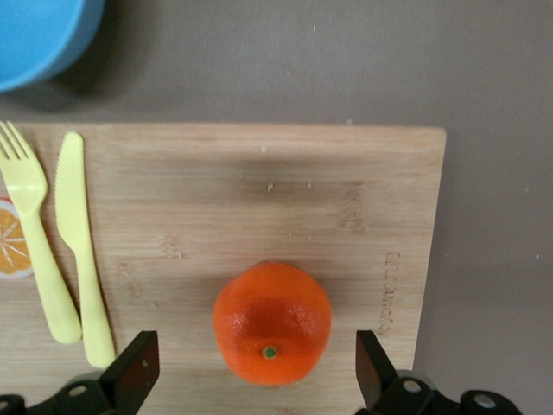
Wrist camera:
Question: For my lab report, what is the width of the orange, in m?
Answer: Just about 0.073 m.

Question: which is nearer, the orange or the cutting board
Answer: the orange

